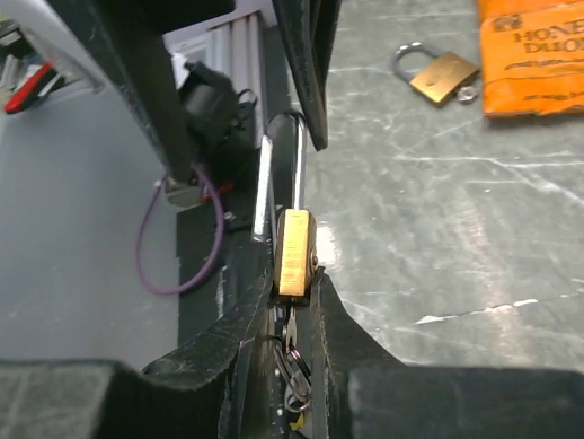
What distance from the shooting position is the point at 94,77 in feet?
2.523

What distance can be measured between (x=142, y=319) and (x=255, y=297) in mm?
456

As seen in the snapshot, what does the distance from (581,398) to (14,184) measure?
0.860 meters

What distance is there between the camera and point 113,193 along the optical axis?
2.129 feet

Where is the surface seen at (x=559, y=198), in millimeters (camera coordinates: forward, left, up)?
(430, -267, 21)

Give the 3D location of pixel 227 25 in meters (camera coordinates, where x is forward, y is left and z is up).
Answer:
(0.749, 0.108, 0.324)

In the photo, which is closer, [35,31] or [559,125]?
[35,31]

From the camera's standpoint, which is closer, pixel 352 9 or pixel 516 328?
pixel 516 328

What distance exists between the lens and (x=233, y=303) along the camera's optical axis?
0.497 m

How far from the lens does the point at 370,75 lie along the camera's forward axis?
592 millimetres

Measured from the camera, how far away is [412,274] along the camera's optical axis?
17.57 inches

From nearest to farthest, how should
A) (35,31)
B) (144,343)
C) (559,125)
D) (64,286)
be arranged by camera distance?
(35,31) → (559,125) → (144,343) → (64,286)

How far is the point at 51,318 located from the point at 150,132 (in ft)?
1.651

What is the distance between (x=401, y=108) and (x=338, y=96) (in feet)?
0.298

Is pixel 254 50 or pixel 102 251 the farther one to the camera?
pixel 254 50

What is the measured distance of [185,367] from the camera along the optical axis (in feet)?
0.239

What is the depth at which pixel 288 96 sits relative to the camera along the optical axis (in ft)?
2.062

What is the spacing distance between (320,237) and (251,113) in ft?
0.748

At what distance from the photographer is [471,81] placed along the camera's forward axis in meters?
0.526

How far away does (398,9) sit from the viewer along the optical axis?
63.1 centimetres

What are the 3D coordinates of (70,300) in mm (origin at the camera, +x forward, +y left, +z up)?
(582, 288, -106)

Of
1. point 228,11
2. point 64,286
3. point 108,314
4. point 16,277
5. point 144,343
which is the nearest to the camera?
point 228,11

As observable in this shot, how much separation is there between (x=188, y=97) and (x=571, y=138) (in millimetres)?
405
